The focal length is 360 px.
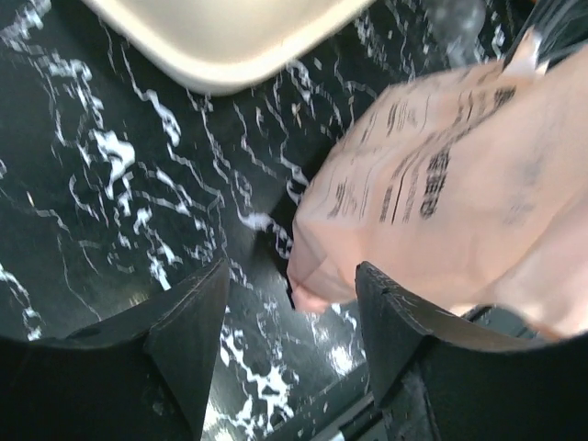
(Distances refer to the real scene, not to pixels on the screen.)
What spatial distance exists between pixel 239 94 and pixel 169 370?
31.5 centimetres

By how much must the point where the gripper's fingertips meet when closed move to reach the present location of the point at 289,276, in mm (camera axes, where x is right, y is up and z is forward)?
(-3, -30, 192)

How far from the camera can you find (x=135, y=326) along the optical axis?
0.257 feet

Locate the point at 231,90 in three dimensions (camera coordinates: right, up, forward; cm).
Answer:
(-5.8, 12.0, 32.1)

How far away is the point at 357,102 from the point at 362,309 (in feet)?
0.986

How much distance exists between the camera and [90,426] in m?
0.058

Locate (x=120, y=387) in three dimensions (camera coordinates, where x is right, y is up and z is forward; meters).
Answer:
(-0.030, -0.028, 0.061)

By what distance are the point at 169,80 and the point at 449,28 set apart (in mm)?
331

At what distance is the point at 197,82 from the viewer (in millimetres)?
270

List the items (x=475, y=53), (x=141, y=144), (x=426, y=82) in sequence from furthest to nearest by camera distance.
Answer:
(x=475, y=53)
(x=141, y=144)
(x=426, y=82)

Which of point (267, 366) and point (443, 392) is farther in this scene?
point (267, 366)

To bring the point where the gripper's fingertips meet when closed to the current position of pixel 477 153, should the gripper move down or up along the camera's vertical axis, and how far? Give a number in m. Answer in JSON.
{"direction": "up", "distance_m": 0.051}

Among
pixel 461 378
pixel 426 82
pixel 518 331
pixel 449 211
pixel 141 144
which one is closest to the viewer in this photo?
pixel 461 378

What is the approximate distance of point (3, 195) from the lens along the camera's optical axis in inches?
11.29

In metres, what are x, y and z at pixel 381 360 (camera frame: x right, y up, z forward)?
(0.026, -0.041, 0.108)

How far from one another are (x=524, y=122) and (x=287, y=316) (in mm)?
254

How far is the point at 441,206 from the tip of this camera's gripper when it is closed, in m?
0.076

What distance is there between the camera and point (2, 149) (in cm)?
29.0

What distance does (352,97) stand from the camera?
0.388 metres

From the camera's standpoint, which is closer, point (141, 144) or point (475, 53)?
point (141, 144)

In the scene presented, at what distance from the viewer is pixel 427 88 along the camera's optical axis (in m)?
0.270

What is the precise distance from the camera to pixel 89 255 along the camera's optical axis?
30.0cm

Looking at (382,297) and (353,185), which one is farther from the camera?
(353,185)

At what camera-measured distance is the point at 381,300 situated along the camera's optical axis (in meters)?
0.108

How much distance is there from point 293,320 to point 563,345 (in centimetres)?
31.6

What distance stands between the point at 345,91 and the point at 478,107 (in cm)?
19.8

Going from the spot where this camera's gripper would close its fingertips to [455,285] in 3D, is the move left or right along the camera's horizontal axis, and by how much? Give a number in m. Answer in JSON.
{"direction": "right", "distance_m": 0.069}
